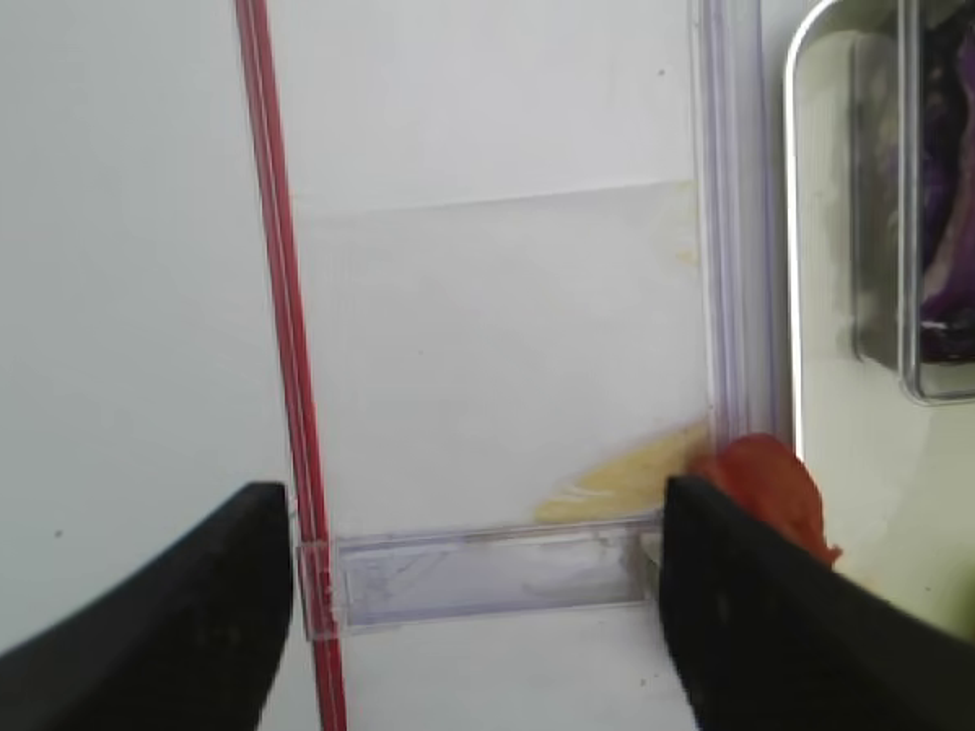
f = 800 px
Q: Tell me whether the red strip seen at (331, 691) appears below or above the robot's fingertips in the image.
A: Below
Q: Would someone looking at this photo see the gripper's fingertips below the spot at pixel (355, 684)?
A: No
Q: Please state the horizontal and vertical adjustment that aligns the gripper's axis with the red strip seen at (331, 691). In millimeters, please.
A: Left by 57 millimeters, down by 177 millimeters
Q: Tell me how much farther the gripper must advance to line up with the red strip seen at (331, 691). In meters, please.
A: ~0.15 meters
